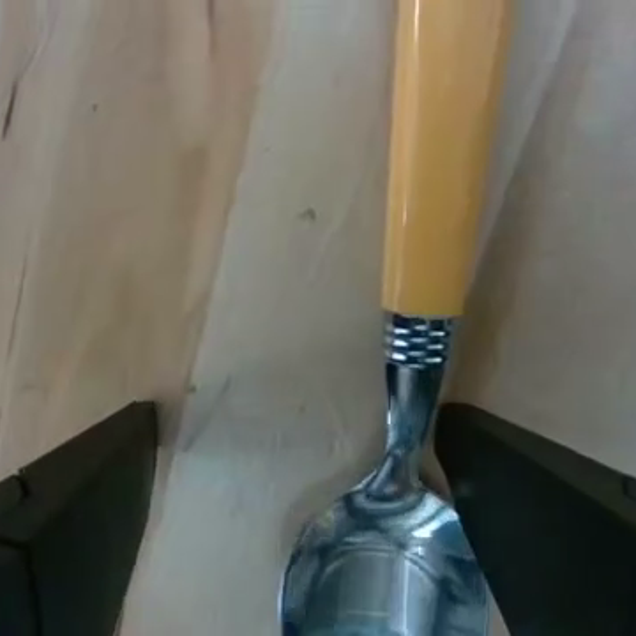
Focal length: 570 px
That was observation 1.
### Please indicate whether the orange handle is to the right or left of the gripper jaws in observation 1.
right

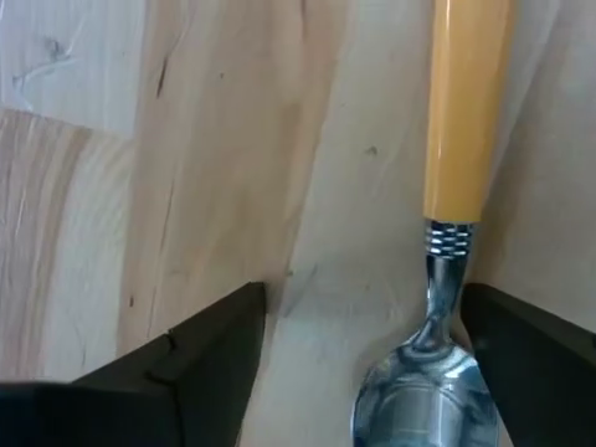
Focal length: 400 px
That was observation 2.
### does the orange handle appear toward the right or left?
right

